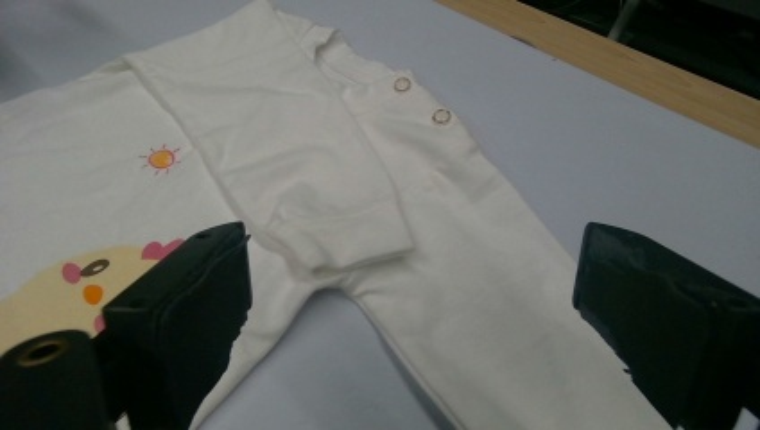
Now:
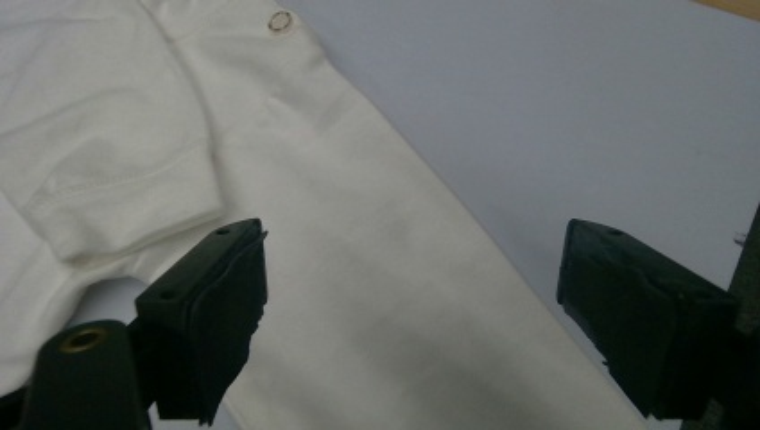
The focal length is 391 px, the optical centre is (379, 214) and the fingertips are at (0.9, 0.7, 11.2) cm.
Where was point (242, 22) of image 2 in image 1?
[411, 111]
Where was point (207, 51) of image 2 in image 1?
[381, 128]
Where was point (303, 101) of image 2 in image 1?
[462, 177]
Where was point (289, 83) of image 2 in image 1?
[453, 163]
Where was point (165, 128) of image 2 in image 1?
[358, 182]
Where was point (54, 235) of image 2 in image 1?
[301, 250]
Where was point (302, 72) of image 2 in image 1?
[463, 157]
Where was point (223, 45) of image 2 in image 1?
[396, 127]
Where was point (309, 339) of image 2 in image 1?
[478, 352]
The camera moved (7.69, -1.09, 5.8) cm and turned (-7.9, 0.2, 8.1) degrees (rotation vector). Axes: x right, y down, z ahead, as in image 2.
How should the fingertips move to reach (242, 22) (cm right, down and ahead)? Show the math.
Match in image 1: (411, 111)
Lens distortion: small
Without the rotation = (411, 111) rotated by (7.9, -0.2, -8.1) degrees = (392, 47)
Disparity in x = 392 - 242 = 150 px
Pixels from centre = 392 - 379 = 13 px
Depth = (focal length * move right - pixels from centre * move ahead) / disparity = (391 * 7.69 - 13 * 5.8) / 150 = (3006.79 - 75.4) / 150 = 2931.39 / 150 = 19.5 cm
Right of the camera = (x - centre x) * depth / focal length = (242 - 379) * 19.5 / 391 = -6.8 cm
Down from the camera = (y - centre y) * depth / focal length = (22 - 214) * 19.5 / 391 = -9.6 cm
Offset = (right, down, depth) - fingertips = (-6.8, -9.6, 19.5) - (0.9, 0.7, 11.2) = (-7.7, -10.3, 8.3) cm
Is that point where the fingertips would close? no
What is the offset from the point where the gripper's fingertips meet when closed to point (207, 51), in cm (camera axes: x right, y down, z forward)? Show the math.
Match in image 1: (381, 128)
Lens distortion: small
Without the rotation = (381, 128) rotated by (7.9, -0.2, -8.1) degrees = (363, 70)
Disparity in x = 363 - 207 = 156 px
Pixels from centre = 363 - 379 = -16 px
Depth = (focal length * move right - pixels from centre * move ahead) / disparity = (391 * 7.69 - (-16) * 5.8) / 156 = (3006.79 - (-92.8)) / 156 = 3099.59 / 156 = 19.9 cm
Right of the camera ~ -8.9 cm
Down from the camera ~ -8.4 cm
Offset = (right, down, depth) - fingertips = (-8.9, -8.4, 19.9) - (0.9, 0.7, 11.2) = (-9.8, -9.1, 8.7) cm
Is that point where the fingertips would close? no
